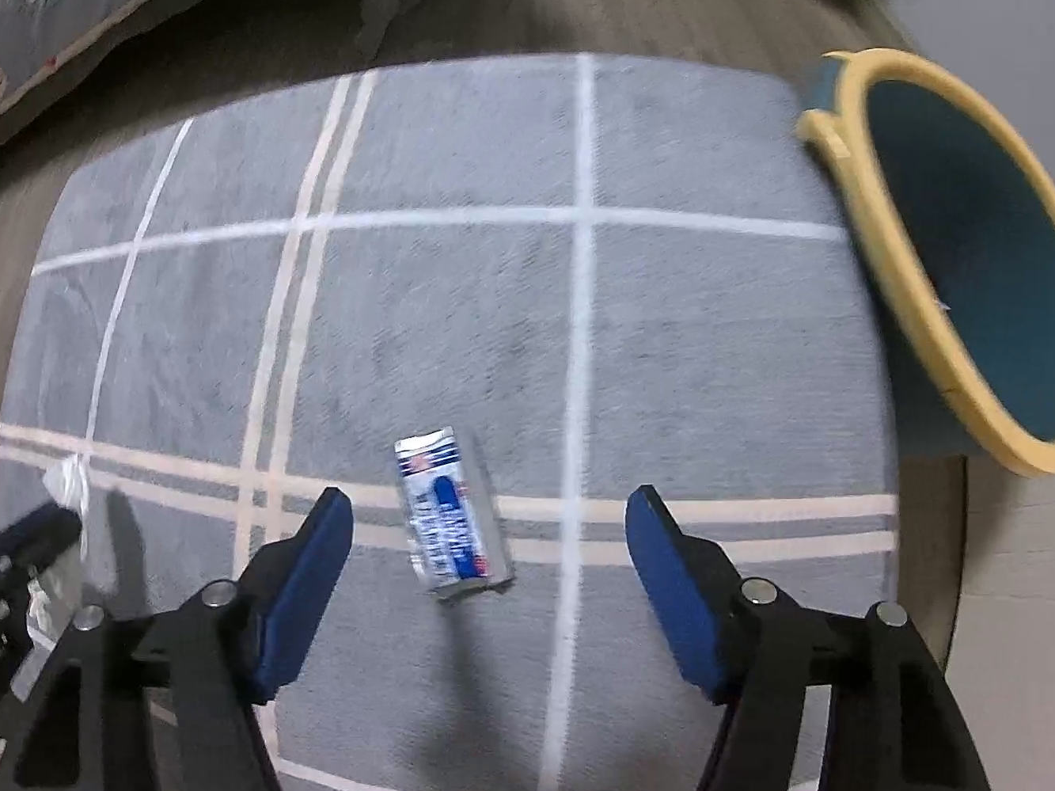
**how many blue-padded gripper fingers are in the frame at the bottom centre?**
There are two, one on each side.

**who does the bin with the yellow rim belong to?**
Can't tell who owns it from the photo.

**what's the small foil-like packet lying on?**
a grey cloth with pale stripes

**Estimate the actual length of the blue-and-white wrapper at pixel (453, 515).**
about 5.9 cm

